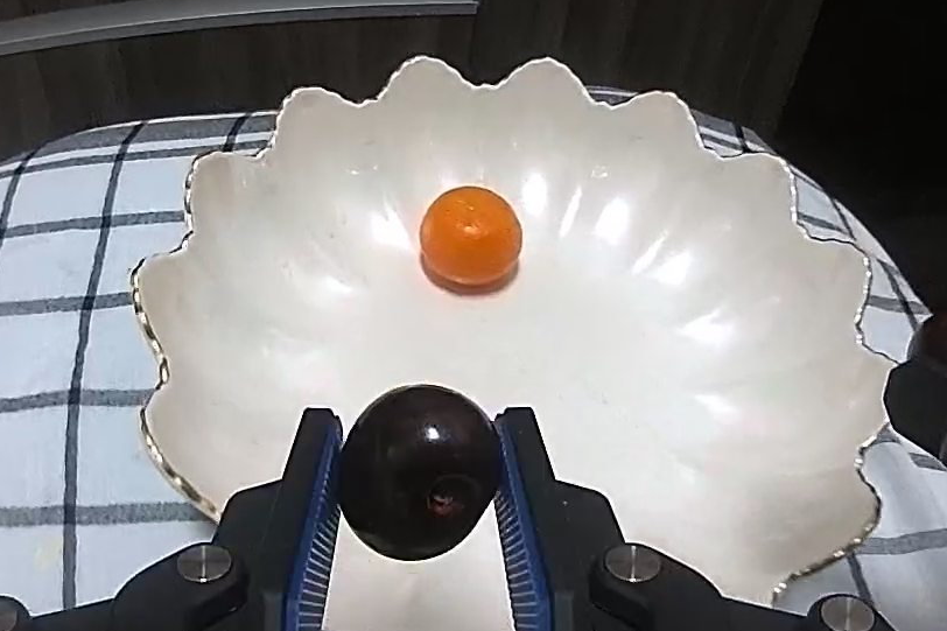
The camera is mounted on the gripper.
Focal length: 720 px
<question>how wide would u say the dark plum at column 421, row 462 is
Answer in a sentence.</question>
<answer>The real-world width of the dark plum at column 421, row 462 is close to 2.5 centimeters.</answer>
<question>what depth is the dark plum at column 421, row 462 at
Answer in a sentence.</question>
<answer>The image puts the dark plum at column 421, row 462 at a depth of 10.5 centimeters.</answer>
